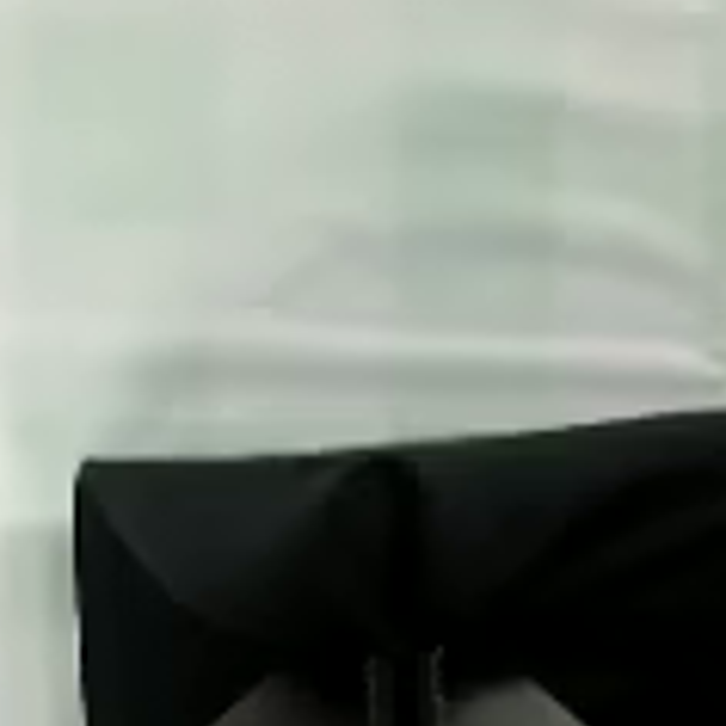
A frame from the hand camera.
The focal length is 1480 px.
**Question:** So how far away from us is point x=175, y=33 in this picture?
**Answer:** Roughly 318 mm.

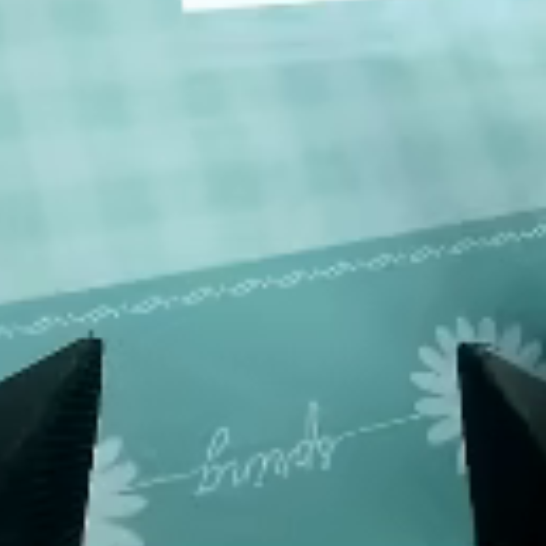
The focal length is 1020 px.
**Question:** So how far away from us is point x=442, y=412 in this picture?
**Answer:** Roughly 697 mm.

